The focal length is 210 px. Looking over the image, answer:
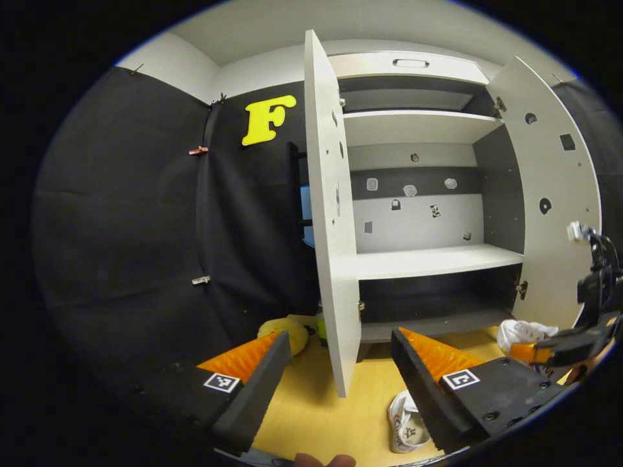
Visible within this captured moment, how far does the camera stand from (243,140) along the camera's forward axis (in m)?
0.91

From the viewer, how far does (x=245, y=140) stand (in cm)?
90.8

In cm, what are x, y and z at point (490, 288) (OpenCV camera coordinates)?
(60.4, 21.7, 49.0)

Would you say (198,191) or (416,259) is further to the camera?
(198,191)

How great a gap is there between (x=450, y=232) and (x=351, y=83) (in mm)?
674

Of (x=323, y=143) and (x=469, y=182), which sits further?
(x=469, y=182)

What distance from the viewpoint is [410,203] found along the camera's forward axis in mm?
669

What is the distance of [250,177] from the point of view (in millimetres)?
925

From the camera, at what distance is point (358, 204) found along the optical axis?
0.72 meters

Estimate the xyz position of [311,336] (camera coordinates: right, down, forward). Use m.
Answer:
(-0.009, 0.415, 0.659)

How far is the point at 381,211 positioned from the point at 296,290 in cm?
57.4

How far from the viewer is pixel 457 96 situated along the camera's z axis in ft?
1.40

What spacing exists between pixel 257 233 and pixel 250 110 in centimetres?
74.1

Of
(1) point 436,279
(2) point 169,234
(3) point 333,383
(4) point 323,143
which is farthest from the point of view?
(2) point 169,234

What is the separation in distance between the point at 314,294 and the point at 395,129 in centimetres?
84.3

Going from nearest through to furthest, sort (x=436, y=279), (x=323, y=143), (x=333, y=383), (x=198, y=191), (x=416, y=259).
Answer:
1. (x=323, y=143)
2. (x=333, y=383)
3. (x=416, y=259)
4. (x=436, y=279)
5. (x=198, y=191)

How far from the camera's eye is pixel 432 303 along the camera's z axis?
536mm

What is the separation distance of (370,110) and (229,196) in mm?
761

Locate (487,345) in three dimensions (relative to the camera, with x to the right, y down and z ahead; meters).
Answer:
(0.506, 0.384, 0.355)

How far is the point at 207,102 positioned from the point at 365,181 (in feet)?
3.74

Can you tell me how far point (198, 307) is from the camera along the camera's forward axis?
2.741ft

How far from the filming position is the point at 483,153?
0.49 metres
